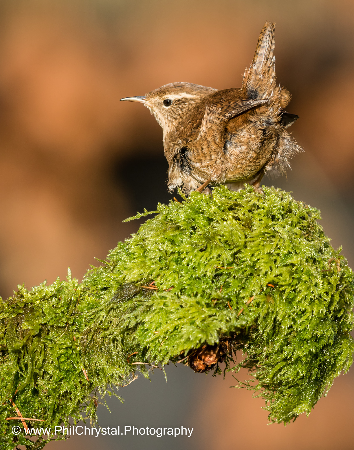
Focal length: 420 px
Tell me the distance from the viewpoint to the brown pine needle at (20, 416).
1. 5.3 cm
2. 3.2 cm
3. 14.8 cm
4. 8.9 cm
3
